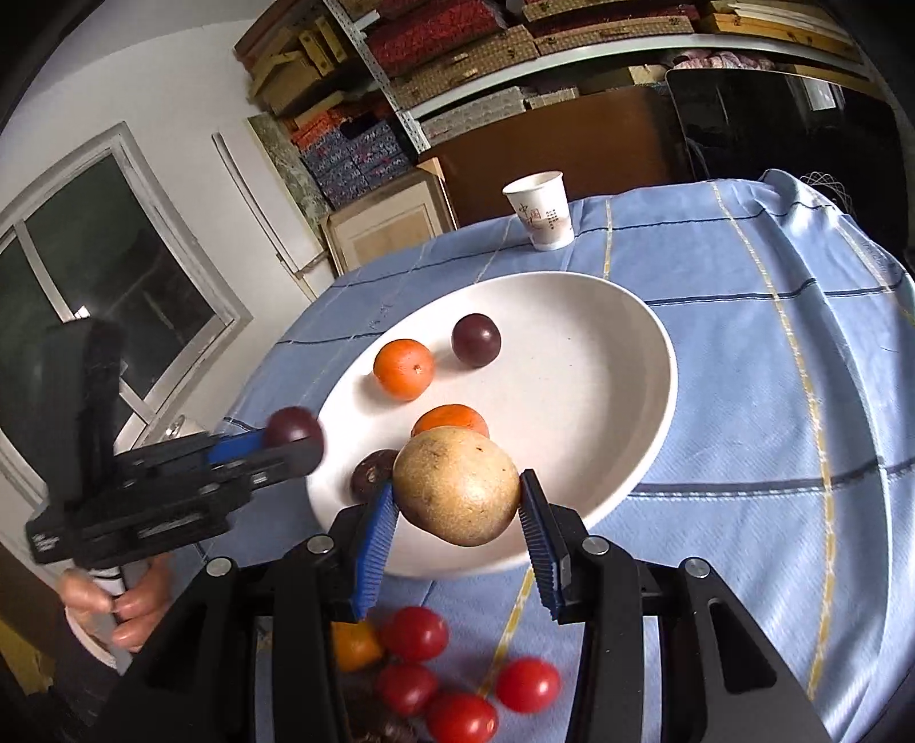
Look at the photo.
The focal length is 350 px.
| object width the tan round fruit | 4.5 cm. |
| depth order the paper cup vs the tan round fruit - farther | The paper cup. |
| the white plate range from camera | 21.3 cm. |
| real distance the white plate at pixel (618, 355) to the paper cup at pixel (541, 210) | 22.3 cm. |
